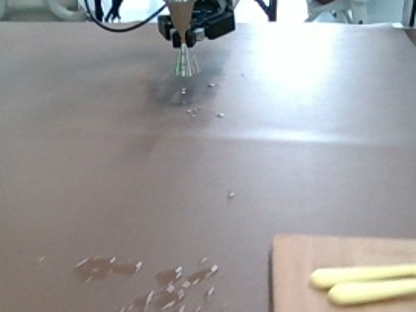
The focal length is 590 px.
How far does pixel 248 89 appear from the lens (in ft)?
3.470

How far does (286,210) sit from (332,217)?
5.0 centimetres

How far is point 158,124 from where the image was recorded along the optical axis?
904 millimetres

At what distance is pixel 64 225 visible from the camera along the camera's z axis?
62.7 centimetres

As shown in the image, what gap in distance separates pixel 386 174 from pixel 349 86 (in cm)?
36.1

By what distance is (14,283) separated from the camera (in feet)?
1.741

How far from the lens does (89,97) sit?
1.031 metres

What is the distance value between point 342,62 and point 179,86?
35.0 centimetres

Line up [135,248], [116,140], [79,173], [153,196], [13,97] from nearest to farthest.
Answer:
[135,248]
[153,196]
[79,173]
[116,140]
[13,97]

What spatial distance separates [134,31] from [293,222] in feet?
3.197

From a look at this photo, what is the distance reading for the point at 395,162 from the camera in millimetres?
774

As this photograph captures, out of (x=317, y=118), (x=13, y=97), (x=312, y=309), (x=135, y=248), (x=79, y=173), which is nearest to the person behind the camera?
(x=312, y=309)

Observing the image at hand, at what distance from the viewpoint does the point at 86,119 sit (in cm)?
92.7

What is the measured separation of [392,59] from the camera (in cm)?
124.0

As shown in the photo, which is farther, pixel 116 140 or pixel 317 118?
pixel 317 118

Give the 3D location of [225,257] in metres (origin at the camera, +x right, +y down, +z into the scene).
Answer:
(0.017, 0.099, 0.569)

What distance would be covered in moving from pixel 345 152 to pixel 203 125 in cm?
21.2

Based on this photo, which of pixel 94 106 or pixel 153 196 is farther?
pixel 94 106

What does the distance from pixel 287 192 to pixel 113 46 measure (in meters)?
0.772

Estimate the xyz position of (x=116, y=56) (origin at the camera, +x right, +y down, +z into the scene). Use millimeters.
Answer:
(-192, -207, 1279)

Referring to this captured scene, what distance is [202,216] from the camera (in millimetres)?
644

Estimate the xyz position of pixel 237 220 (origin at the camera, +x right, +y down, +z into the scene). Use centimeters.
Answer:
(3.2, 7.1, 63.6)
